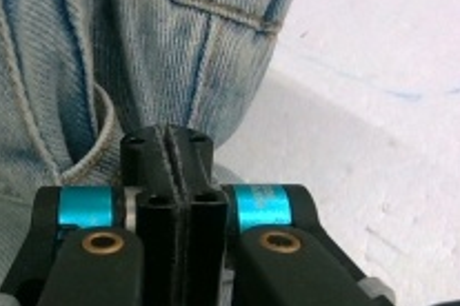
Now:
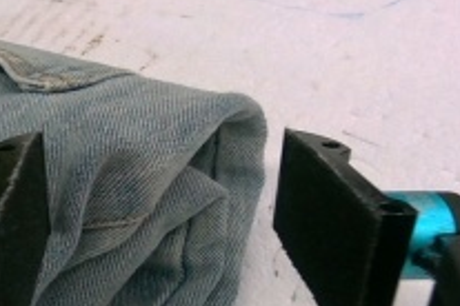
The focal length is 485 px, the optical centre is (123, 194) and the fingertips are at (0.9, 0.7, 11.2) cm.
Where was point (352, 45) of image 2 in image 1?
[400, 130]
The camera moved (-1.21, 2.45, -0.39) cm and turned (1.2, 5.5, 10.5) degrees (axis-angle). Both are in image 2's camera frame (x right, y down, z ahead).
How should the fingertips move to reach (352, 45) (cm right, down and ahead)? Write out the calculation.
In image 1: (400, 130)
Lens distortion: small
Without the rotation = (400, 130) rotated by (-1.2, -5.5, -10.5) degrees = (326, 100)
Disparity in y = 100 - 45 = 55 px
Pixels from centre = 100 - 194 = -94 px
Depth = (focal length × move down - pixels from centre × move ahead) / disparity = (485 × 2.45 - (-94) × (-0.39)) / 55 = (1188.25 - 36.66) / 55 = 1151.59 / 55 = 20.9 cm
Right of the camera = (x - centre x) × depth / focal length = (352 - 123) × 20.9 / 485 = 9.9 cm
Down from the camera = (y - centre y) × depth / focal length = (45 - 194) × 20.9 / 485 = -6.4 cm
Offset = (right, down, depth) - fingertips = (9.9, -6.4, 20.9) - (0.9, 0.7, 11.2) = (9.0, -7.1, 9.7) cm
Between the fingers? no
